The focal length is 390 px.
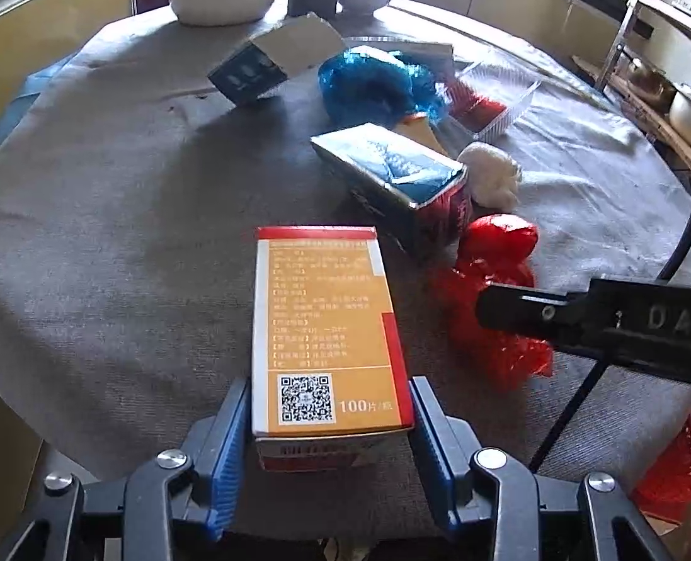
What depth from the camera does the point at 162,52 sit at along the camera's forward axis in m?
0.356

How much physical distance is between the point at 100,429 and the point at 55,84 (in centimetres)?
38.7

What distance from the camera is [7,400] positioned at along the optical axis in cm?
13.1

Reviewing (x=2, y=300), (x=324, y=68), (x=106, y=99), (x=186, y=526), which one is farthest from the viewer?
(x=106, y=99)

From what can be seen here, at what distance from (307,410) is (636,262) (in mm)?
305

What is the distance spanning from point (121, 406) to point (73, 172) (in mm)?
186

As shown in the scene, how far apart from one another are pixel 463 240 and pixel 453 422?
111 mm

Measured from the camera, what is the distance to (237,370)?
6.40 inches

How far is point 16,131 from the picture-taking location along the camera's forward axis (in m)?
0.241

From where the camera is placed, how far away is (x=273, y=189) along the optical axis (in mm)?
235

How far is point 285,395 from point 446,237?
0.131m

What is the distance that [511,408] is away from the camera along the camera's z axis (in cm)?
17.2

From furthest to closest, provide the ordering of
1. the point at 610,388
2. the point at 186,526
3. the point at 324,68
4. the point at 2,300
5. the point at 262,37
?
the point at 324,68 → the point at 262,37 → the point at 610,388 → the point at 2,300 → the point at 186,526

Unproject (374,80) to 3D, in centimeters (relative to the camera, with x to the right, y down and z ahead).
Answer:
(2.1, -13.8, 24.2)

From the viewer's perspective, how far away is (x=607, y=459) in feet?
0.520

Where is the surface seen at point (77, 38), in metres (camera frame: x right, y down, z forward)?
(-0.449, -0.419, 0.440)

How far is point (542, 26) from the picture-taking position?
1.230 m

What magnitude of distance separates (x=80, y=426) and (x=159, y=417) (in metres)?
0.042

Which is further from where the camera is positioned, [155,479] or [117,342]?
[117,342]

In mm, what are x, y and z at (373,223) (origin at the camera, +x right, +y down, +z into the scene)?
(17, -34, 230)

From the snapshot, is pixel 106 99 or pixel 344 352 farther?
pixel 106 99

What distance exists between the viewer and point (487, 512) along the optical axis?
6.5 cm

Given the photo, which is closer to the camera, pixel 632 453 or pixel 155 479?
pixel 155 479
